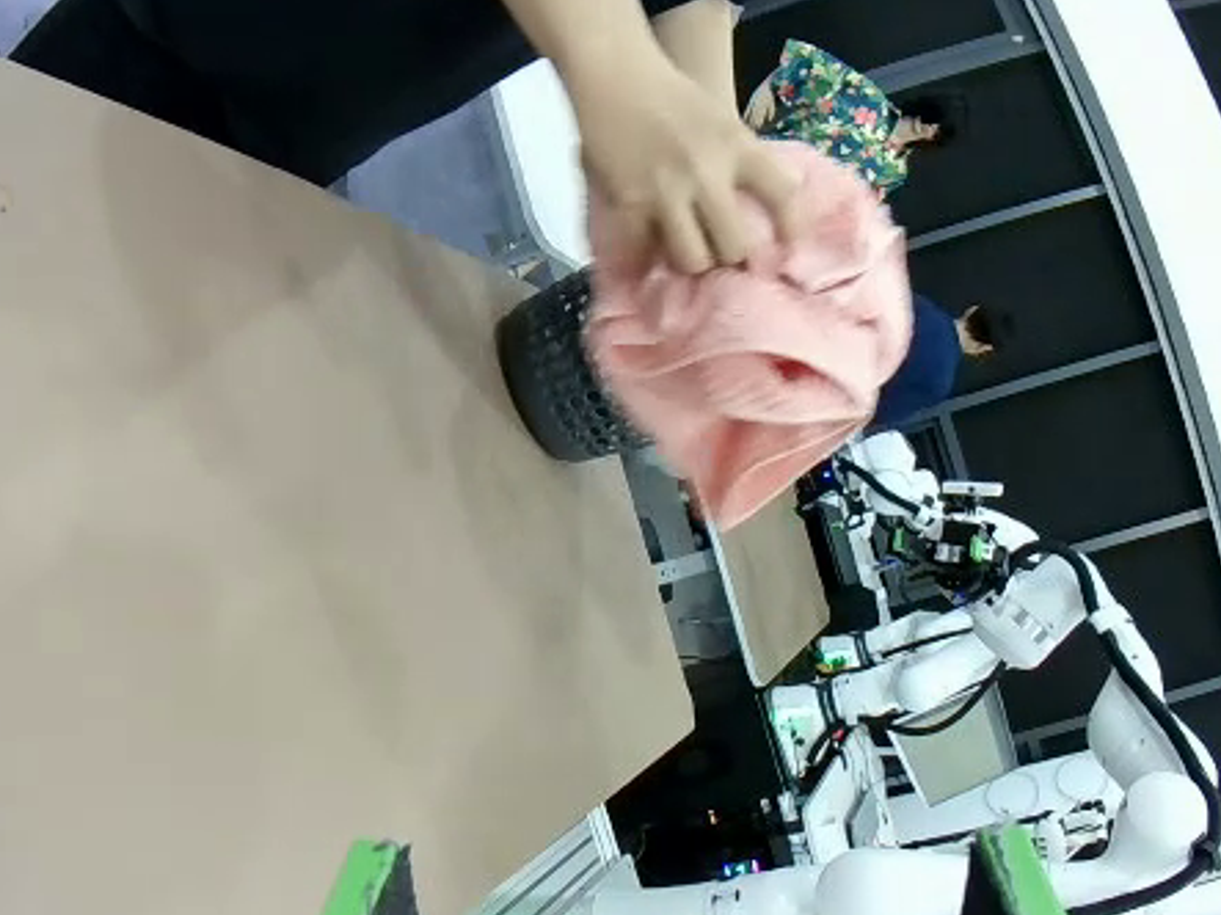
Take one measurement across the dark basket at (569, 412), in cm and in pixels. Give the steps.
Actual size ≈ 19.2 cm
Edges: (535, 295), (592, 459)
Size in pixels = sqrt((592 - 535)^2 + (459 - 295)^2) = 174 px
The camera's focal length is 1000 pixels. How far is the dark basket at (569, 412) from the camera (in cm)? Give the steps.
Depth = focal length * actual size / size in pixels = 1000 * 19.2 / 174 = 110.3 cm
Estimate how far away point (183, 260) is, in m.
0.573
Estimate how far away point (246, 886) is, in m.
0.501
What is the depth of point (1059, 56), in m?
4.307
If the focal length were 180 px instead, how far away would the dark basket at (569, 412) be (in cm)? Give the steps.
Depth = focal length * actual size / size in pixels = 180 * 19.2 / 174 = 19.9 cm
